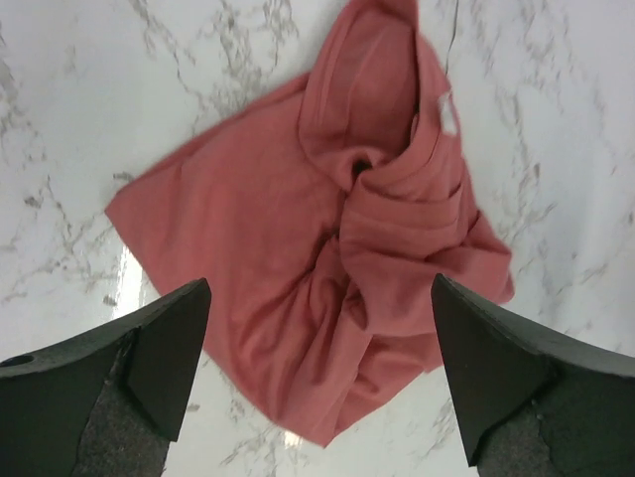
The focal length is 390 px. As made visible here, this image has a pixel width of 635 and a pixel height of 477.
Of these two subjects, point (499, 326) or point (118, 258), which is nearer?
point (499, 326)

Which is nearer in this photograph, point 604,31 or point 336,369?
point 336,369

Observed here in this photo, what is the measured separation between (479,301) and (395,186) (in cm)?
15.0

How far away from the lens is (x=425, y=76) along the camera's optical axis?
260 millimetres

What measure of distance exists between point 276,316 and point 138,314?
19.8cm

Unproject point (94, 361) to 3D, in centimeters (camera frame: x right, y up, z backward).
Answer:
(-4.5, -2.4, -7.5)

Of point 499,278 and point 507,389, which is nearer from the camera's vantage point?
point 507,389

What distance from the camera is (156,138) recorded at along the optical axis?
284 mm

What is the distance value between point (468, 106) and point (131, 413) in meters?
0.35

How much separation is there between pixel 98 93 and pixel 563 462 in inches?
12.62

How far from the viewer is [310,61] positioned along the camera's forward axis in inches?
12.09

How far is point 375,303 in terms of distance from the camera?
26.5 centimetres

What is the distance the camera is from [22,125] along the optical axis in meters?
0.26

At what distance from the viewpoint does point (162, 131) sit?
28.5 centimetres

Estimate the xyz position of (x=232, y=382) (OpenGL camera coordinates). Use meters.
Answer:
(-0.071, -0.111, -0.303)

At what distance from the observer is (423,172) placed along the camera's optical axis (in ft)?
0.82

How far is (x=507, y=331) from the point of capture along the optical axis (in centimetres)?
9.1
